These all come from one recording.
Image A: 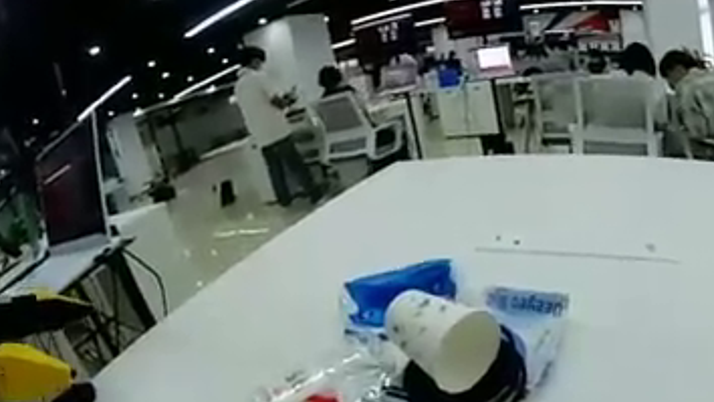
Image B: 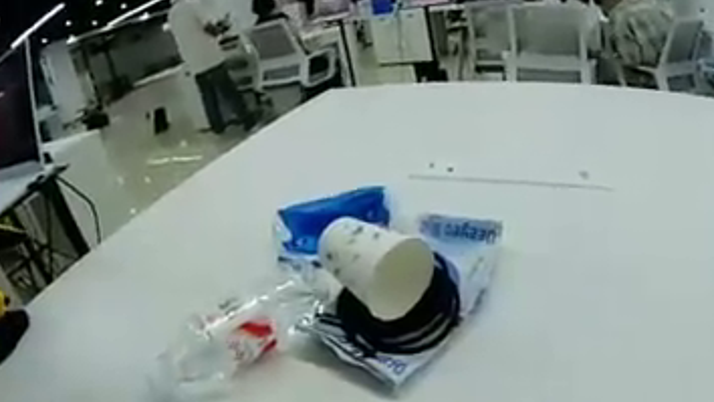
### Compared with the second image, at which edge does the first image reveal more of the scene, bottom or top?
top

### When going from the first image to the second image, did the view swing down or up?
down

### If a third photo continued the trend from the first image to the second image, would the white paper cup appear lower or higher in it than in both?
higher

